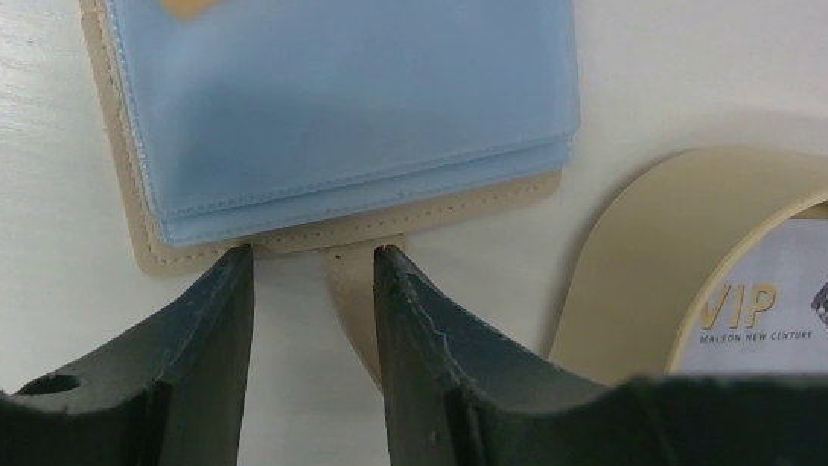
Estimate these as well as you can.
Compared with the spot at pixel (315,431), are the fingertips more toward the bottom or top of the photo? The fingertips are nearer the top of the photo than the spot at pixel (315,431).
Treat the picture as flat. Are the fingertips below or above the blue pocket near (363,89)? In the picture, the fingertips are below the blue pocket near (363,89).
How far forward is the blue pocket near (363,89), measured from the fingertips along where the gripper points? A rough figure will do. 2 cm forward.
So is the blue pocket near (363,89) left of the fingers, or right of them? From what I can see, right.
